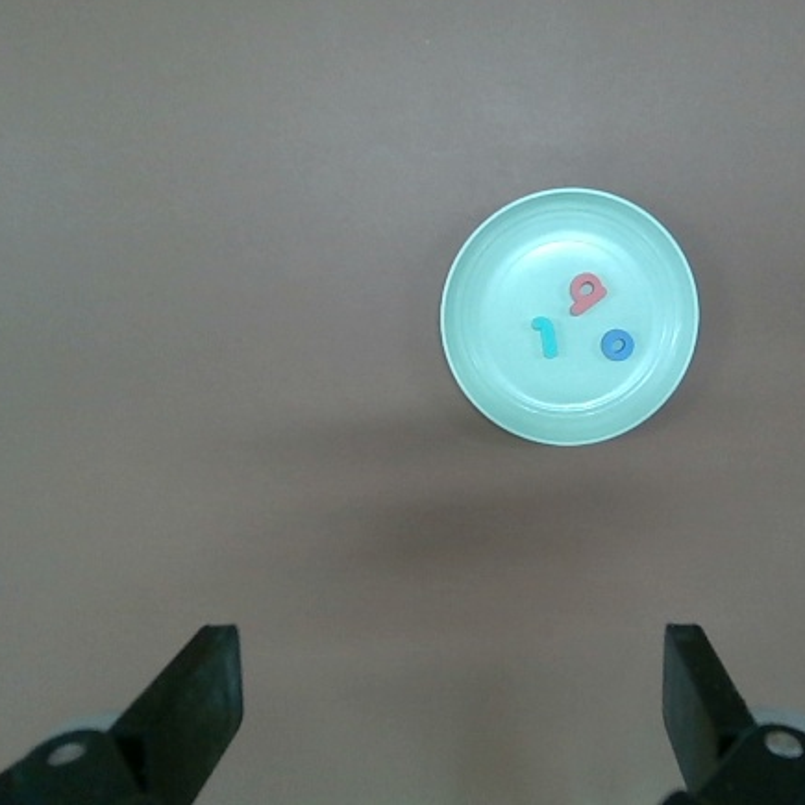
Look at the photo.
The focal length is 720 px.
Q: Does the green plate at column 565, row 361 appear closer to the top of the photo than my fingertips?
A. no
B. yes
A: B. yes
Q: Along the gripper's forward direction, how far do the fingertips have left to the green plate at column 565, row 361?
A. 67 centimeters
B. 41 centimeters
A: B. 41 centimeters
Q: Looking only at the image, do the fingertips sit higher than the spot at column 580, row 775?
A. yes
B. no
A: A. yes
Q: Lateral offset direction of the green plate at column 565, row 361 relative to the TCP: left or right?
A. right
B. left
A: A. right
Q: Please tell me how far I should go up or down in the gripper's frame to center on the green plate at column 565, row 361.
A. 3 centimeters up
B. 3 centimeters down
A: A. 3 centimeters up
